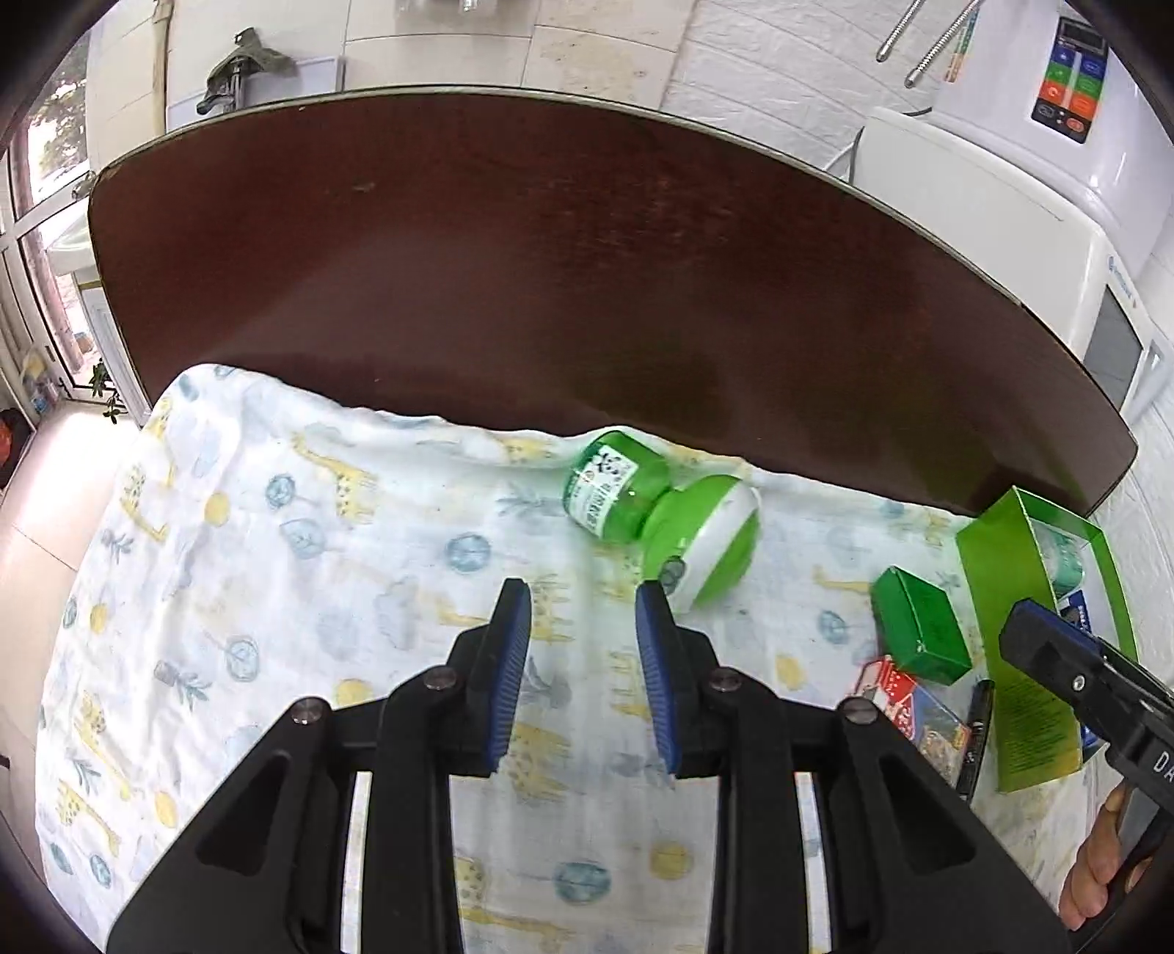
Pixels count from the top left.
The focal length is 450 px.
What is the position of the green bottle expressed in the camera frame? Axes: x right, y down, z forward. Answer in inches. 0.6, 0.3, 6.9
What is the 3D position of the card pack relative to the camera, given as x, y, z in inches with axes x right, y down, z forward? 6.3, 4.4, 6.2
